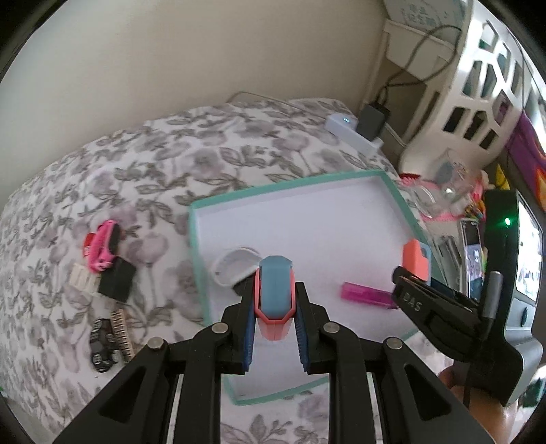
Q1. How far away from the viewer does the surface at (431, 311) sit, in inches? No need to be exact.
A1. 3 inches from the camera.

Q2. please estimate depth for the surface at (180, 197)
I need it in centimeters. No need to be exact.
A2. Approximately 27 centimeters.

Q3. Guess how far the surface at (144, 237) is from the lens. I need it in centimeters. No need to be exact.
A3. Close to 25 centimeters.

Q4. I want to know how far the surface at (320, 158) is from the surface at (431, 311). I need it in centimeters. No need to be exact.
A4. About 29 centimeters apart.

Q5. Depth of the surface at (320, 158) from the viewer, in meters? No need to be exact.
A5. 0.33 meters, roughly.

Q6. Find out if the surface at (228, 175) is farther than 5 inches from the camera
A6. Yes

